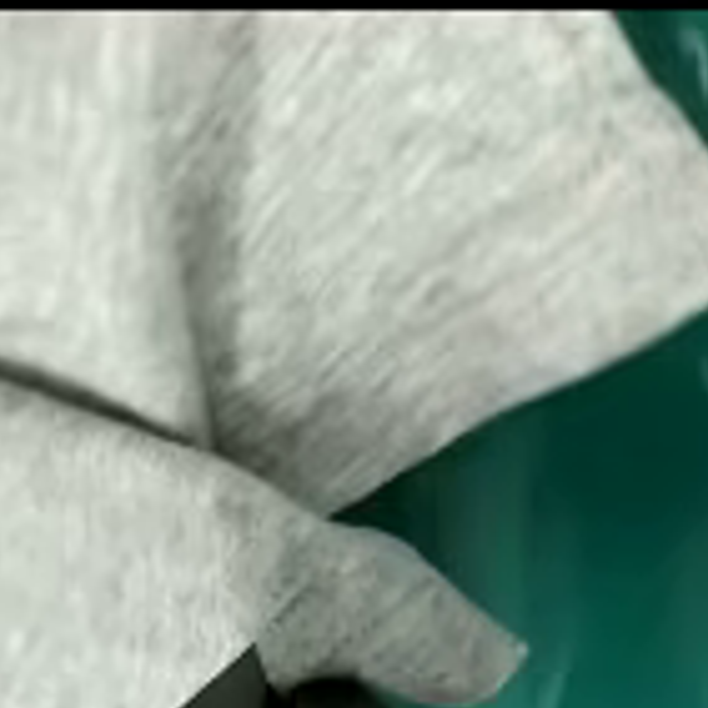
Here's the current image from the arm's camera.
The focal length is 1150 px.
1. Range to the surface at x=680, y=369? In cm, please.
16.1
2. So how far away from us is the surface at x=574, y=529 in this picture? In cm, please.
17.4
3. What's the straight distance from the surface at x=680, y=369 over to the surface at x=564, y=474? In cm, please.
2.2
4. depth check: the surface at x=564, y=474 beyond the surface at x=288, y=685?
Yep
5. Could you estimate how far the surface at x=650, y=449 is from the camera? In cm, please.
16.7
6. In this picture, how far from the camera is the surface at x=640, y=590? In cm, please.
17.8
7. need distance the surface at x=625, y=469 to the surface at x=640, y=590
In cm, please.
2.2
